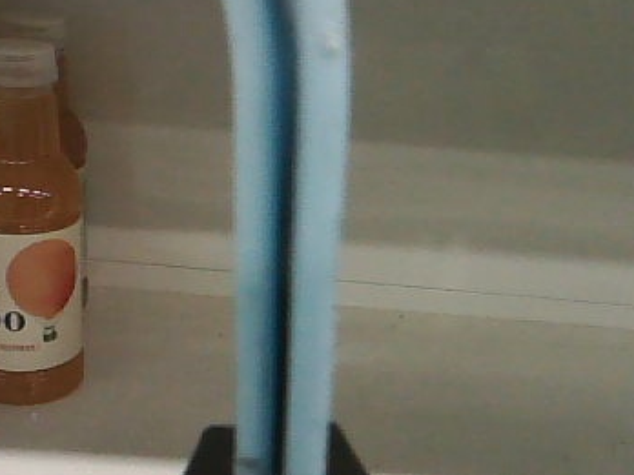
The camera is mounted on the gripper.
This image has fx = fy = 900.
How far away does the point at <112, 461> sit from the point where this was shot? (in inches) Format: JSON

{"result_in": 17.8}

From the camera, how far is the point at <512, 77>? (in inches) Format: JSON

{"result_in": 23.6}

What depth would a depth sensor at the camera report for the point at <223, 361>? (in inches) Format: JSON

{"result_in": 21.7}

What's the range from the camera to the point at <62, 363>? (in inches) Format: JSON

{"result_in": 19.4}

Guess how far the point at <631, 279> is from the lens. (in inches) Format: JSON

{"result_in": 26.3}

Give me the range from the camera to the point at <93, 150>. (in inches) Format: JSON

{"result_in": 23.3}

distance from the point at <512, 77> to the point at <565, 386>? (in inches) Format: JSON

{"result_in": 8.0}

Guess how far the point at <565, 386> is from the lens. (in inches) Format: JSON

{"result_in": 22.4}

